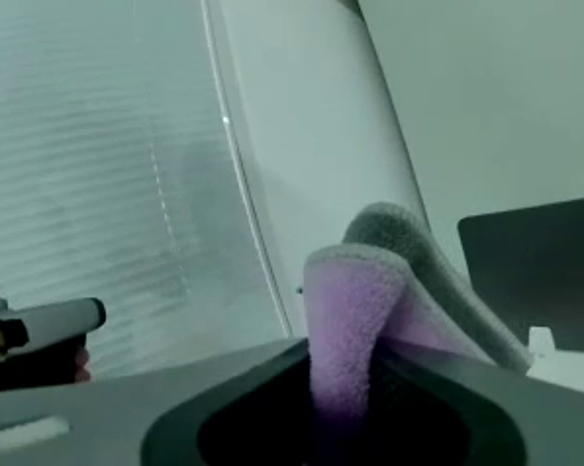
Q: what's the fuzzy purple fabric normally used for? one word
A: Cleaning
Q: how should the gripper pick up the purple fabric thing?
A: Pinch a raised fold, lift slowly
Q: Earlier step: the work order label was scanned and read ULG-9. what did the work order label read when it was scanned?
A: The work order label read ULG-9.
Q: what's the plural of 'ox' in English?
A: The plural of 'ox' is 'oxen'.
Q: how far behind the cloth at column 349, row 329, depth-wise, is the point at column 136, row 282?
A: My estimate is 41 centimeters.
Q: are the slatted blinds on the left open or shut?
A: The blinds look shut.
